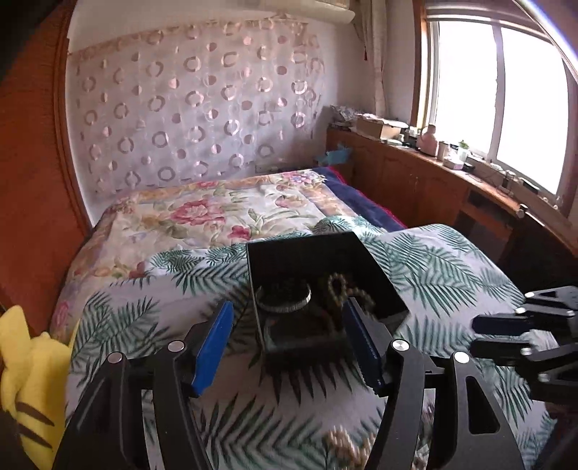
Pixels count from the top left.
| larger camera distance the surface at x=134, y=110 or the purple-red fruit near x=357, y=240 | not in view |
| open black box visible | yes |
| can see the cluttered wooden sill | yes |
| camera-to-palm-leaf cloth near x=434, y=268 distance | 29.2 centimetres |
